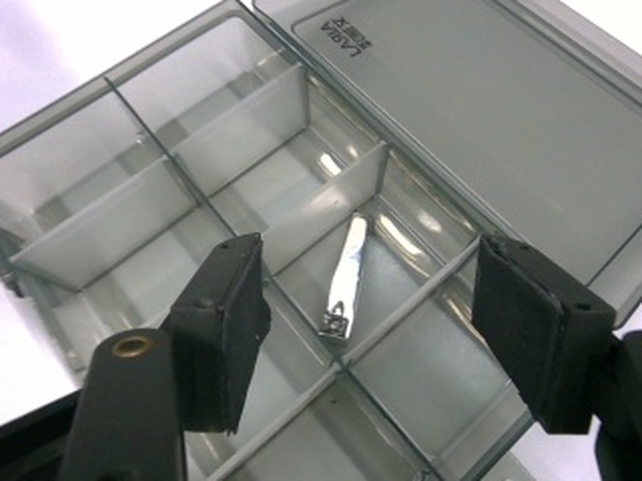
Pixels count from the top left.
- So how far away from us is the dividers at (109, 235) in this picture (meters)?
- 0.170 m
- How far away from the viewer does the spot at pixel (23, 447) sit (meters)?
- 0.063 m
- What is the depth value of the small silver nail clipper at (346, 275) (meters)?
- 0.180 m
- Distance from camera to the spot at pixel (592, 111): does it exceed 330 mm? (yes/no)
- No
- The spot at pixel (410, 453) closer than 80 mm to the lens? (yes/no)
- No
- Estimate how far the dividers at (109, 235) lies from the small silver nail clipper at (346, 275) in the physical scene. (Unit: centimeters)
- 9.4 cm
